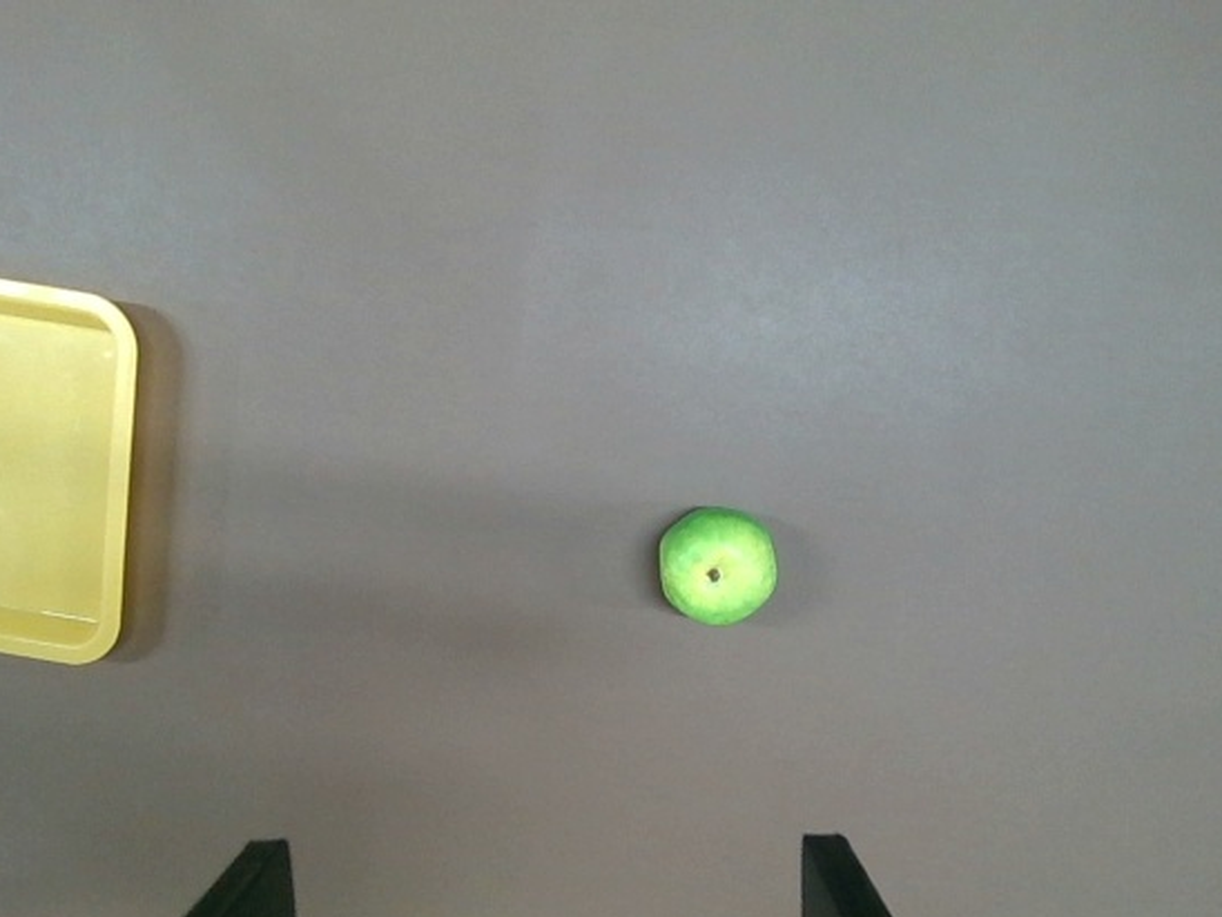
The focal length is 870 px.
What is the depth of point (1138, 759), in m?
0.627
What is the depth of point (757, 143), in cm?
56.6
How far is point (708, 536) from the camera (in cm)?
55.8
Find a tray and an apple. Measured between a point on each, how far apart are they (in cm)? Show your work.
Tray: pixel (7, 373), depth ≈ 61.5 cm
Apple: pixel (716, 552), depth ≈ 55.4 cm
Difference across the image ≈ 51.8 cm
Depth difference = 61.5 - 55.4 = 6.1 cm
Straight-line distance = √(difference across the image² + depth difference²) = √(51.8² + 6.1²) = 52.2 cm
